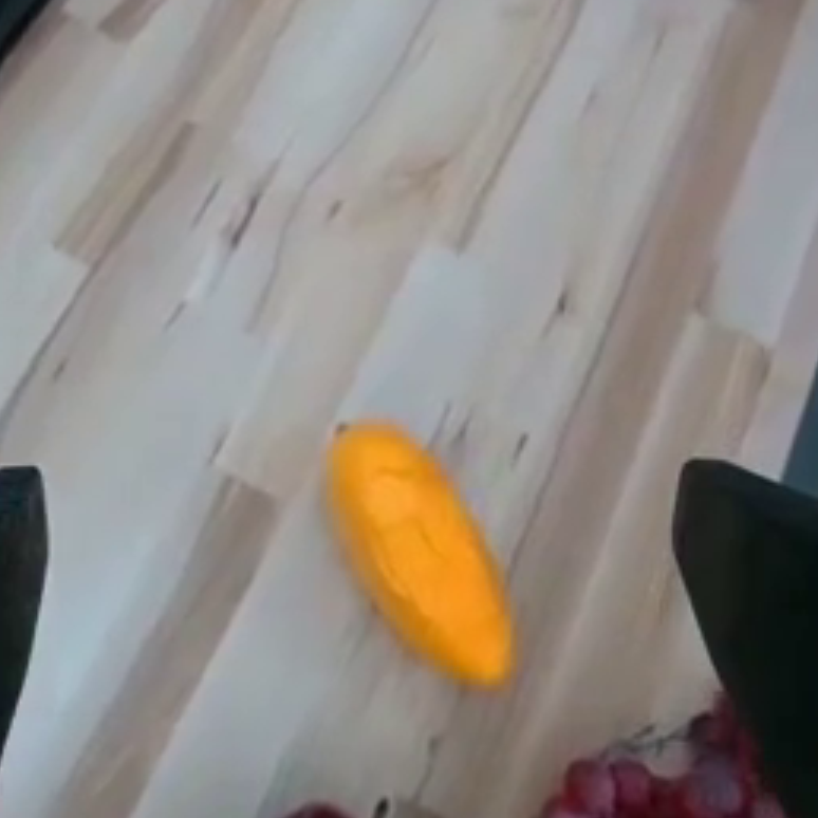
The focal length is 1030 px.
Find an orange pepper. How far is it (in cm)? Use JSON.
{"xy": [416, 546], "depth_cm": 40.1}
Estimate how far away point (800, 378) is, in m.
0.495
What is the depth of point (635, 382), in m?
0.488
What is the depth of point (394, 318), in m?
0.489
